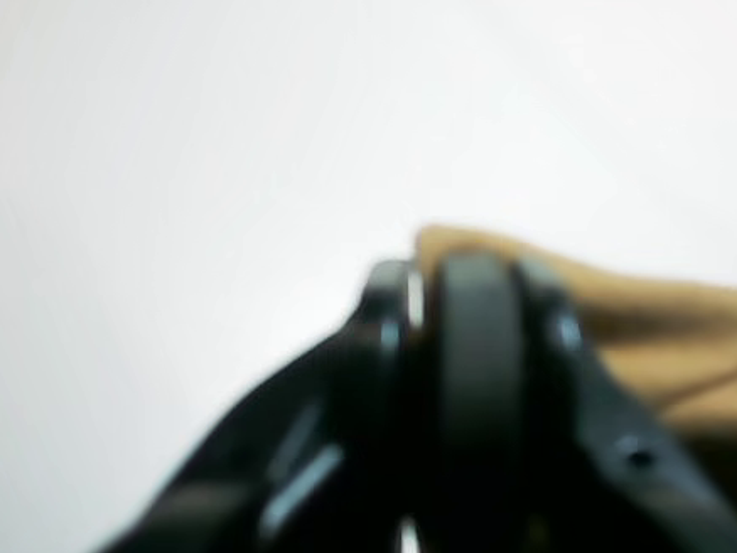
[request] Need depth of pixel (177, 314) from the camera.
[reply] Around 32.0 centimetres.
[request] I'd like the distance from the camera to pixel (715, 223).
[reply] I'd estimate 39.7 centimetres.
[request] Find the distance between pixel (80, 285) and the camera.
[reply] 32.0 centimetres from the camera.
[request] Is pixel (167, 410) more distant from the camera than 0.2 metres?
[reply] Yes
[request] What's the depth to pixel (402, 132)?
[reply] I'd estimate 39.0 centimetres.
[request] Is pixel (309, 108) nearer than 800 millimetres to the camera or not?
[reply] Yes
